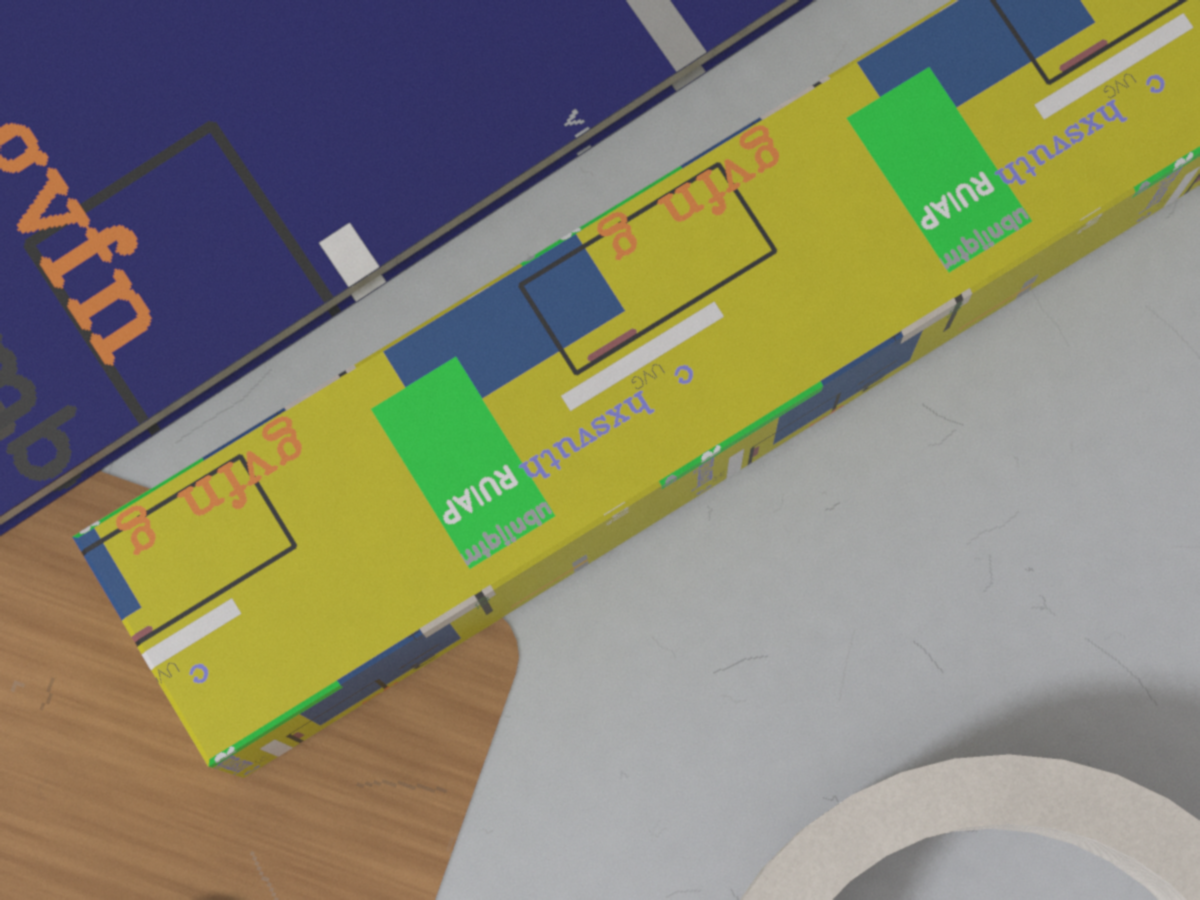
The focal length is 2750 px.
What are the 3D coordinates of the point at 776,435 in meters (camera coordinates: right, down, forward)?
(0.028, -0.002, 0.443)

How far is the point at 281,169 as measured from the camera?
1.494ft

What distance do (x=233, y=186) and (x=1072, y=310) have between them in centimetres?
14.1

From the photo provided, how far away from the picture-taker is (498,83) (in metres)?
0.457

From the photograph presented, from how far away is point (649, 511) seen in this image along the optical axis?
439 millimetres

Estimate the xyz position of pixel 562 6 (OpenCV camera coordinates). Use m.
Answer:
(-0.006, -0.074, 0.459)

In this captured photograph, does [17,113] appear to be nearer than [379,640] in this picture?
No

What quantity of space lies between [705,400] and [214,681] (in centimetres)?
8.6

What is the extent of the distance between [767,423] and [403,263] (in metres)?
0.076

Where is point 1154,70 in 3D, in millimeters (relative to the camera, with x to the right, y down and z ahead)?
(86, -59, 429)

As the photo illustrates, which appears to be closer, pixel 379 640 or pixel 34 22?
pixel 379 640

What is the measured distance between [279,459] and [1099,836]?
0.139 m

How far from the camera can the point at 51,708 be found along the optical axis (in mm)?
453

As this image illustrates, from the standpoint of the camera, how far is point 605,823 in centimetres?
44.8

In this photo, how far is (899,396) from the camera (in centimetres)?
45.9

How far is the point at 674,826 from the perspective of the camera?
1.470 ft

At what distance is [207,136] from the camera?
0.456 meters

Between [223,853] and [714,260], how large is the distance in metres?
0.126

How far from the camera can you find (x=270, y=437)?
422mm

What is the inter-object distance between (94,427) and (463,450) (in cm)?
6.8
